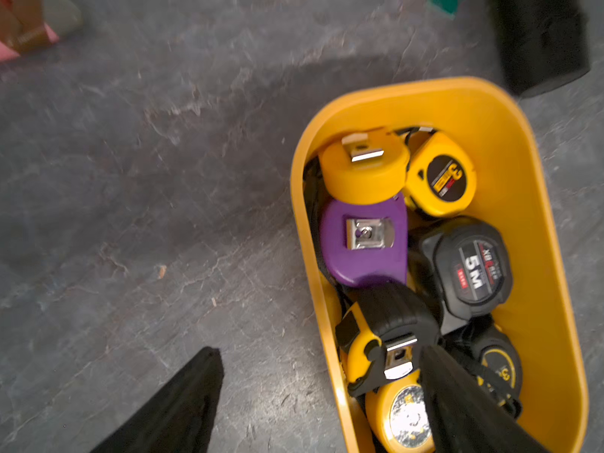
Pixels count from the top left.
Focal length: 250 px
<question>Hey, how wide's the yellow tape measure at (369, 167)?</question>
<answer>My estimate is 5.4 centimetres.</answer>
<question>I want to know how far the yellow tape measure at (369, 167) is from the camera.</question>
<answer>Maybe 15.4 centimetres.</answer>
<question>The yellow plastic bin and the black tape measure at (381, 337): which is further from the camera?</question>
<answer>The yellow plastic bin is the farther one.</answer>
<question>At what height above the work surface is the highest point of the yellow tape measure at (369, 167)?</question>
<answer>Its top is 5.4 centimetres up.</answer>
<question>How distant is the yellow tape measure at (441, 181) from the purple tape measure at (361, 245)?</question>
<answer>Close to 8.1 centimetres.</answer>
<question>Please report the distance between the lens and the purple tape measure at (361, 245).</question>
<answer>17.4 centimetres.</answer>
